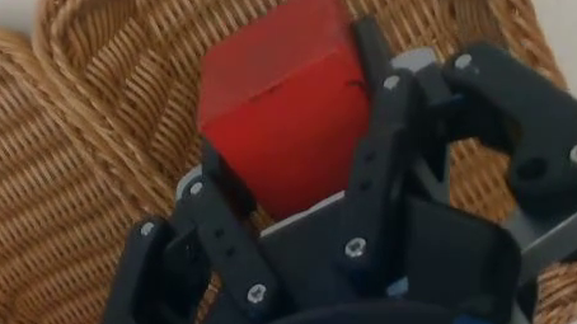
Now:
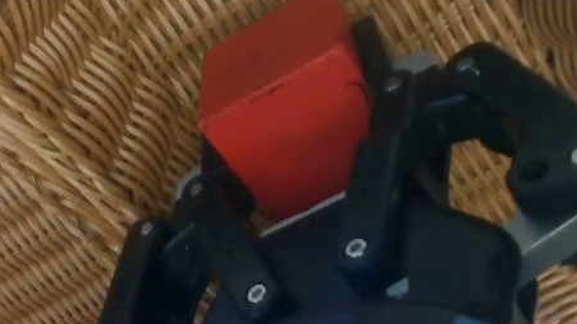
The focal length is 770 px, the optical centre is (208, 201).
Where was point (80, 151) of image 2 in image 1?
[128, 131]
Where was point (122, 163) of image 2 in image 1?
[157, 143]
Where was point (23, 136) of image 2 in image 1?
[88, 116]
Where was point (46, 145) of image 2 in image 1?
[104, 124]
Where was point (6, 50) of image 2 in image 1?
[83, 53]
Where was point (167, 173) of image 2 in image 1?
[189, 154]
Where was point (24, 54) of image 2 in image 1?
[94, 57]
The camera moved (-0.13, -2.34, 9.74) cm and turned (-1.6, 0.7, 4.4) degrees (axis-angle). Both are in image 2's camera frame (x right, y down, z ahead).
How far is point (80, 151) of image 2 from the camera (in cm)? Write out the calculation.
Match in image 1: (128, 131)
Lens distortion: small
Without the rotation = (128, 131) rotated by (1.6, -0.7, -4.4) degrees = (112, 116)
Parallax in y = 116 − 151 = -35 px
Pixels from centre = 116 − 201 = -85 px
Depth = (focal length × move down − pixels from centre × move ahead) ÷ parallax = (770 × (-2.34) − (-85) × 9.74) ÷ (-35) = (-1801.8 − (-827.9)) ÷ (-35) = -973.9 ÷ (-35) = 27.8 cm
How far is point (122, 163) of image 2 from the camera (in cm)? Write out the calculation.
Match in image 1: (157, 143)
Lens distortion: small
Without the rotation = (157, 143) rotated by (1.6, -0.7, -4.4) degrees = (142, 126)
Parallax in y = 126 − 163 = -37 px
Pixels from centre = 126 − 201 = -75 px
Depth = (focal length × move down − pixels from centre × move ahead) ÷ parallax = (770 × (-2.34) − (-75) × 9.74) ÷ (-37) = (-1801.8 − (-730.5)) ÷ (-37) = -1071.3 ÷ (-37) = 29.0 cm
